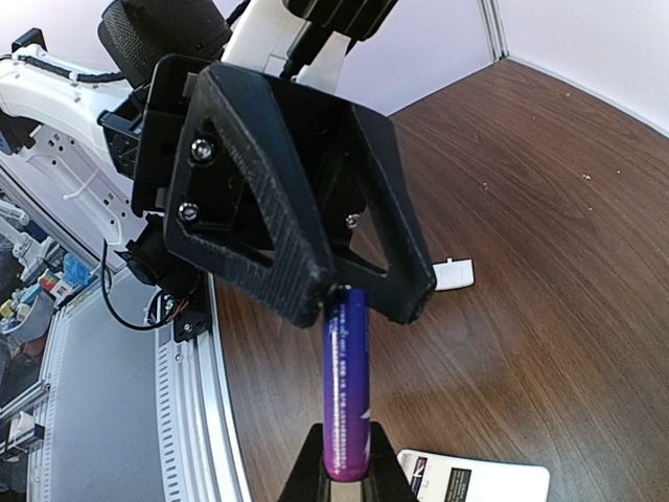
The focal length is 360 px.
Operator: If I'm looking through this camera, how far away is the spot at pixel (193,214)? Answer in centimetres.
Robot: 10.7 cm
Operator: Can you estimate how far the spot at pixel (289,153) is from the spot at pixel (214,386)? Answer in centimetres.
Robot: 40.7 cm
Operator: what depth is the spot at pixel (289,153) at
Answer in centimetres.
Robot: 8.1 cm
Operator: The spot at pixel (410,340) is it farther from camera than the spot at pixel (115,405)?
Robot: Nope
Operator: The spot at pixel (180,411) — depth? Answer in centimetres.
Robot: 39.9 cm
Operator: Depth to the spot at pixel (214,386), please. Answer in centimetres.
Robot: 40.7 cm
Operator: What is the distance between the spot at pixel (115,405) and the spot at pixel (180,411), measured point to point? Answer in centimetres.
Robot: 16.1 cm
